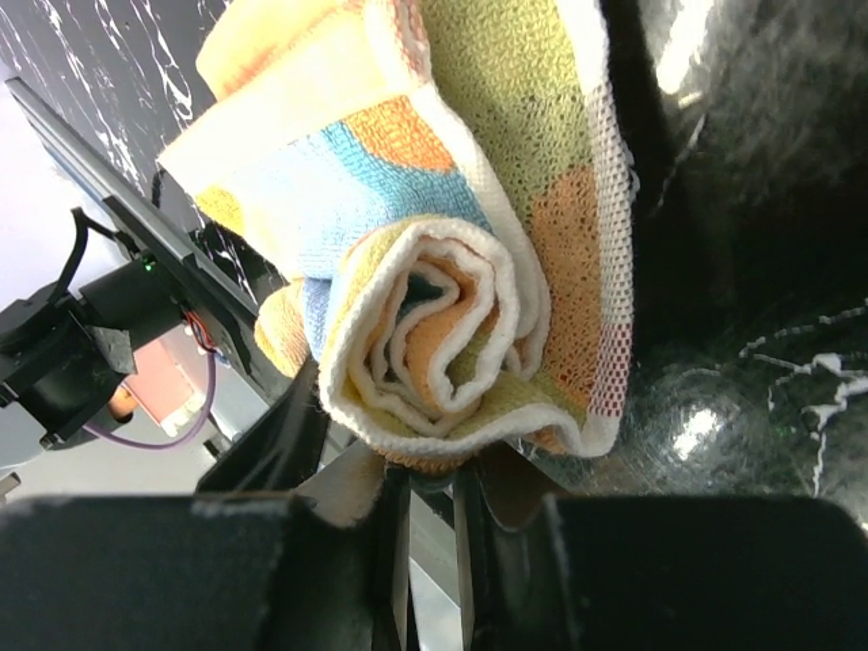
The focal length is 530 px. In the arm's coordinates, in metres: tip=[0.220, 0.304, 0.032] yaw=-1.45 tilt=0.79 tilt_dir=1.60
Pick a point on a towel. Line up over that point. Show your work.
Towel: at (450, 250)
Spot straight below the gripper: (492, 351)
Offset right in the picture ≈ 0.007 m (as if seen from straight overhead; perspective puts the point's pixel left of the landing spot)
Offset up in the picture ≈ 0.057 m
Picture right, in the arm's axes = (cos(yaw), sin(yaw)) = (cos(-1.45), sin(-1.45)) = (0.121, -0.993)
Picture up, in the arm's axes = (-sin(yaw), cos(yaw)) = (0.993, 0.121)
Move = offset right · picture right + offset up · picture up = 0.007 · (0.121, -0.993) + 0.057 · (0.993, 0.121) = (0.057, 0.000) m
Goal = tip + move = (0.220, 0.304) + (0.057, 0.000) = (0.277, 0.304) m
Distance to move = √(0.057² + 0.000²) = 0.057 m
Lined up to begin with (within 0.02 m)? 0.057 ≥ 0.02, so no
